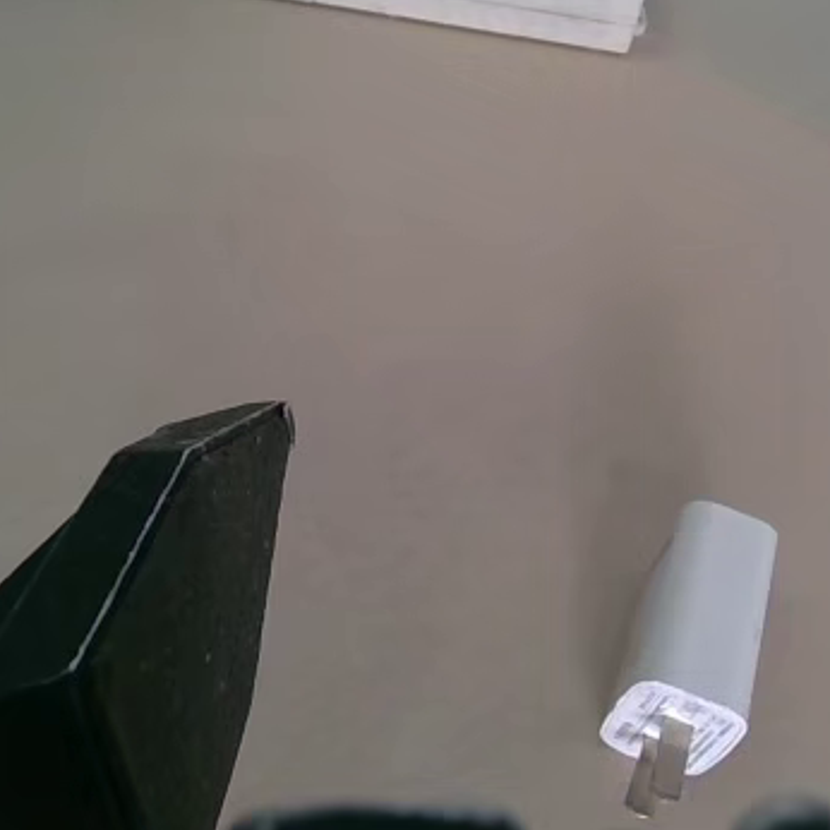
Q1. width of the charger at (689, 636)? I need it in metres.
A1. 0.029

